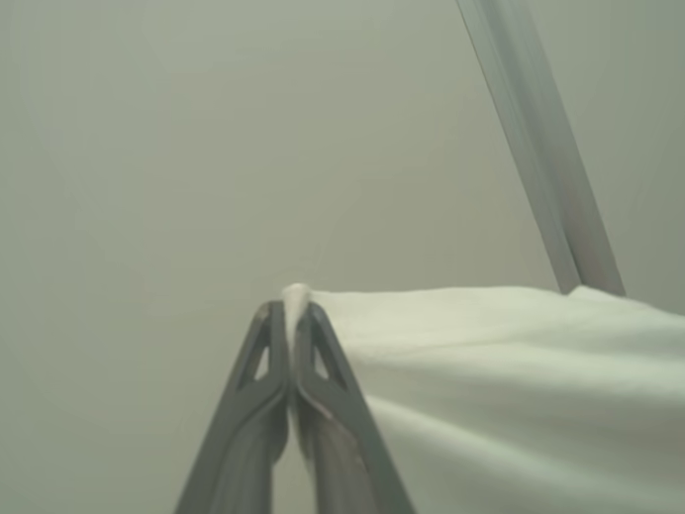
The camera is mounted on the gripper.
Q1. What depth would a depth sensor at the camera report for the surface at (599, 39)? (Unit: cm)
A1. 55.4 cm

Q2. Roughly how far is the surface at (286, 70) from the surface at (317, 90) in the actual scene? (Unit: cm)
A2. 3.4 cm

Q3. Is it more than 30 cm from the camera to the surface at (522, 92)? Answer yes or no.
A3. yes

Q4. What distance is the surface at (165, 226) from the camera at? (Unit: cm)
A4. 41.6 cm

Q5. What's the 3D distance the surface at (55, 79) to the surface at (625, 60)? (Unit: cm)
A5. 58.4 cm

Q6. Could you estimate how far the surface at (286, 70) is from the camera? (Unit: cm)
A6. 46.1 cm

Q7. Give me the depth of the surface at (625, 60). (Unit: cm)
A7. 56.2 cm

Q8. the depth at the surface at (317, 90)? (Unit: cm)
A8. 46.8 cm

